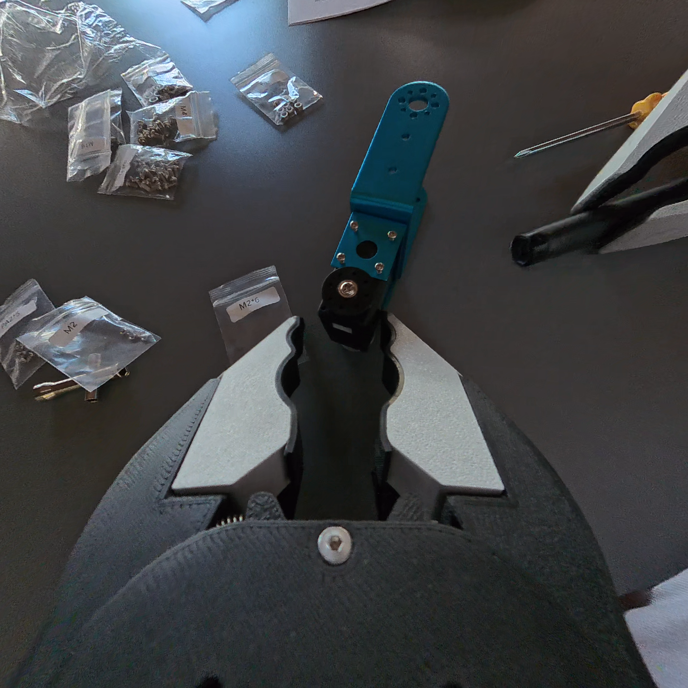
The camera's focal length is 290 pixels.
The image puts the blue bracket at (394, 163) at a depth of 4.5 inches.
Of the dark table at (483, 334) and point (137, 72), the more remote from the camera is point (137, 72).
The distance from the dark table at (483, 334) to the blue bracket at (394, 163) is 3.6 inches.
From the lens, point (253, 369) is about 3.8 inches away.
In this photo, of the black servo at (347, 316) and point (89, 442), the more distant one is point (89, 442).
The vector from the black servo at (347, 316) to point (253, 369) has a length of 1.5 inches.
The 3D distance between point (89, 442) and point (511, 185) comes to 10.8 inches.
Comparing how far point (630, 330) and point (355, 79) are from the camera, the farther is point (355, 79).
